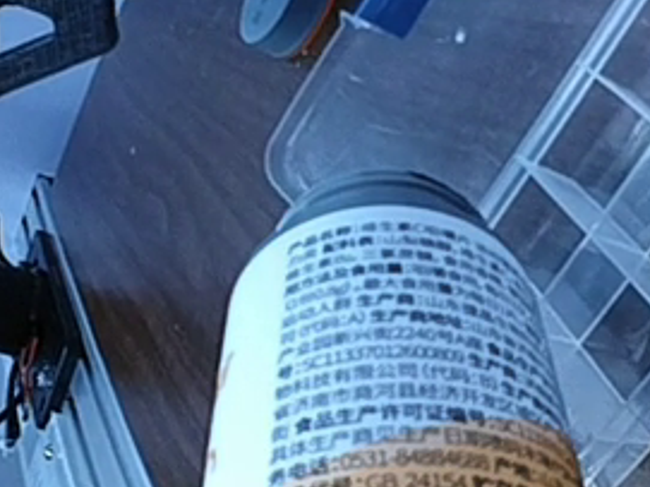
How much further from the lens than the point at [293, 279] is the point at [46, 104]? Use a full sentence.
Compared with the point at [293, 279], the point at [46, 104] is farther from the lens by 61.0 centimeters.
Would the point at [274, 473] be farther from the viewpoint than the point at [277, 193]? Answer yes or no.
no
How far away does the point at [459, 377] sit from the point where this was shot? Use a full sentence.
Looking through the camera, the point at [459, 377] is about 9.4 centimeters away.
